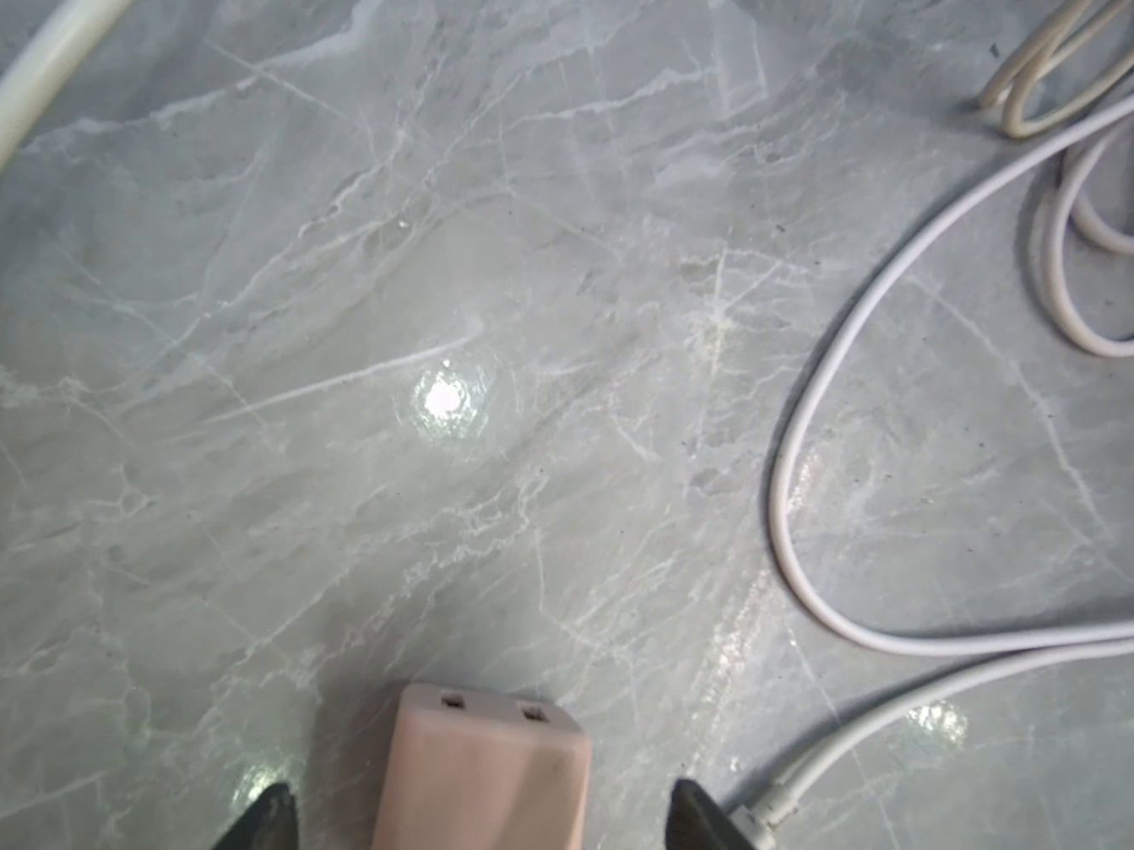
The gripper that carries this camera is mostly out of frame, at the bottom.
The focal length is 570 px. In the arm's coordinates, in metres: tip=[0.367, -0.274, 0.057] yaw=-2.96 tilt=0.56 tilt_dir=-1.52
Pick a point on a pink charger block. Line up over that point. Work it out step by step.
Pink charger block: at (477, 836)
Spot straight below the gripper: (480, 777)
Error right in the picture ~ -0.001 m
Error up in the picture ~ -0.010 m
Picture right, in the arm's axes = (cos(yaw), sin(yaw)) = (cos(-2.96), sin(-2.96)) = (-0.984, -0.181)
Picture up, in the arm's axes = (-sin(yaw), cos(yaw)) = (0.181, -0.984)
Move = error right * picture right + error up * picture up = -0.001 * (-0.984, -0.181) + (-0.010) * (0.181, -0.984) = (-0.001, 0.010) m
New position = tip + move = (0.367, -0.274) + (-0.001, 0.010) = (0.366, -0.264) m
Distance to move = sqrt((-0.001)**2 + 0.010**2) = 0.010 m
Lined up before moving (within 0.02 m)? 0.010 < 0.02, so yes
